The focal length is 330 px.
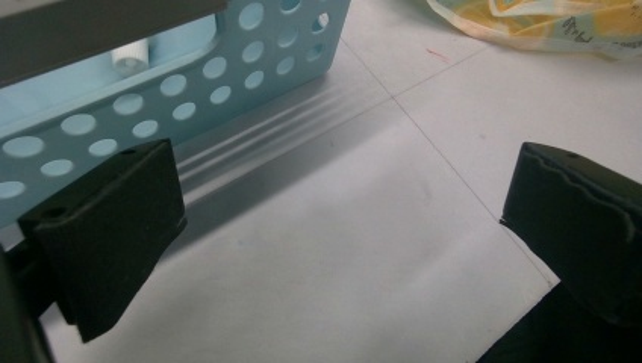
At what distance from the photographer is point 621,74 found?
19.1 cm

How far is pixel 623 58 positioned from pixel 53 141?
288mm

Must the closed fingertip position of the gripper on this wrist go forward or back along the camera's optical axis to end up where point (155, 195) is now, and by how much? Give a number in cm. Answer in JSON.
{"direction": "back", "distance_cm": 3.3}

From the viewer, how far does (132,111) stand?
0.107 meters

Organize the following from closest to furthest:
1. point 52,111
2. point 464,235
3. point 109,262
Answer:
1. point 109,262
2. point 52,111
3. point 464,235

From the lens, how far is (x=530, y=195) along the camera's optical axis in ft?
0.250

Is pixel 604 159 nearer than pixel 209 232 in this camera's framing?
No

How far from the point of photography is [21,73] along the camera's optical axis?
0.064 m

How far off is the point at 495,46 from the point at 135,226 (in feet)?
0.672

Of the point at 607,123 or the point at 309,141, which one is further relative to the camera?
the point at 607,123

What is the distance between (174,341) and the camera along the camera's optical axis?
0.111 m

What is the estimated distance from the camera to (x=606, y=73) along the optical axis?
0.625ft

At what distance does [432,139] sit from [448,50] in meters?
0.062

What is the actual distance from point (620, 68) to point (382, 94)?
0.151 meters

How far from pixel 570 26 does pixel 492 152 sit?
0.091m

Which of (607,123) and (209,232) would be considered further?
(607,123)

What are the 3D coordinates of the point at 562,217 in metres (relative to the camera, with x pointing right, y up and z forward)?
(0.050, -0.007, 0.068)

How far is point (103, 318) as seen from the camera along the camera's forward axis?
6.2 cm

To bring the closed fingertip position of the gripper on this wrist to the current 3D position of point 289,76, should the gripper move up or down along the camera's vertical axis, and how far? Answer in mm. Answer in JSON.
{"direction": "up", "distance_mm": 42}

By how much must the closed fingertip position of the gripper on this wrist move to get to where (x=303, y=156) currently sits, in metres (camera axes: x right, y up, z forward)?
(-0.012, 0.006, 0.037)

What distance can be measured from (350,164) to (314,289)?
5.6cm

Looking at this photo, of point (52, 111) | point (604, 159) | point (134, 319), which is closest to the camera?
point (52, 111)

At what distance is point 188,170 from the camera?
13.6cm

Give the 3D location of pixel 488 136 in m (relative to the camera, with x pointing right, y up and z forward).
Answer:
(0.083, 0.022, 0.162)

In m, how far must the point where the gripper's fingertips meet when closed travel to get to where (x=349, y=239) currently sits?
0.038

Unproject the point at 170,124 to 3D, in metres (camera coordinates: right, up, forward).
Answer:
(-0.057, 0.022, 0.124)

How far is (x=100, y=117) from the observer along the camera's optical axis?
101mm
